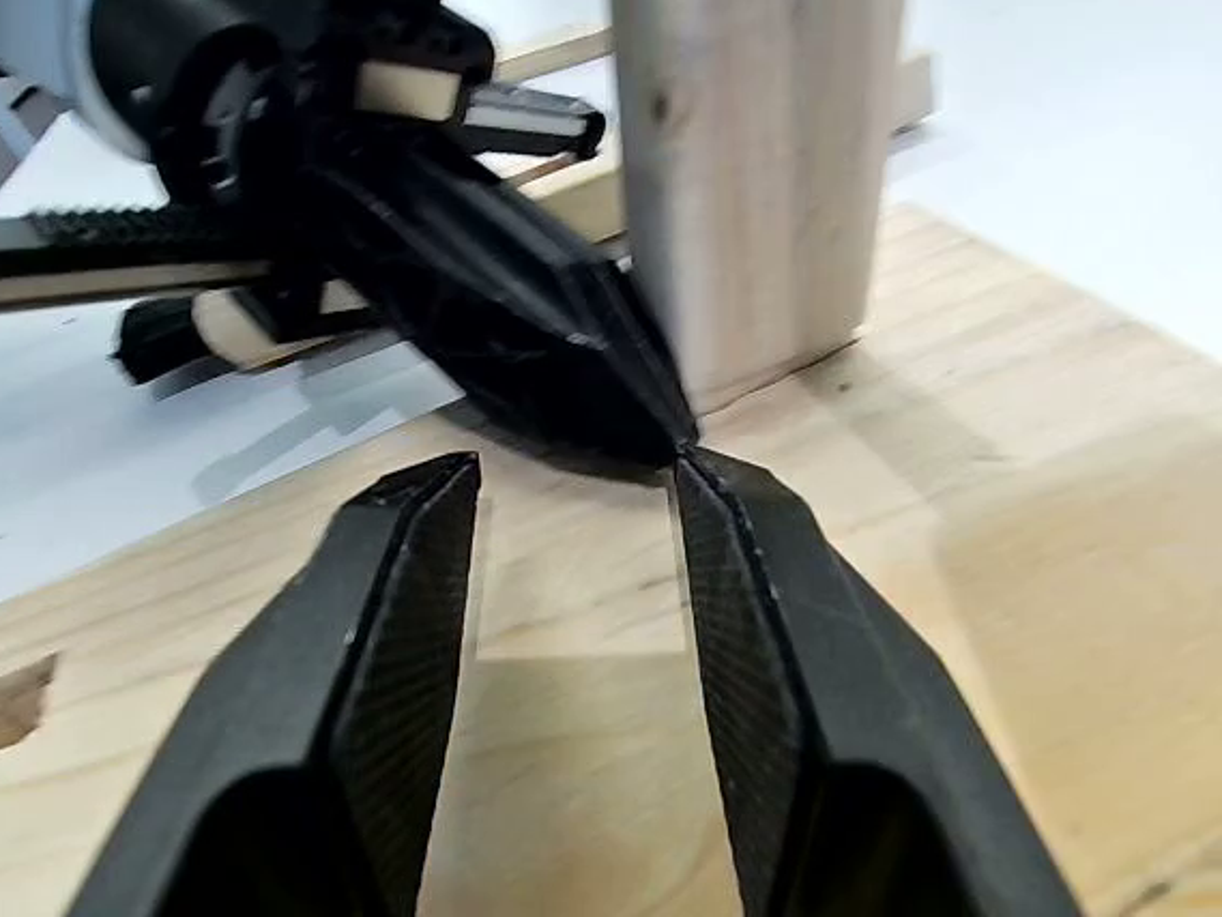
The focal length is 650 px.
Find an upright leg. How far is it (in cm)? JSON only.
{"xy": [763, 125], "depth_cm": 9.9}
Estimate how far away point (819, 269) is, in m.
0.116
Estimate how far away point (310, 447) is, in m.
0.166
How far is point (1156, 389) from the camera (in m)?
0.101
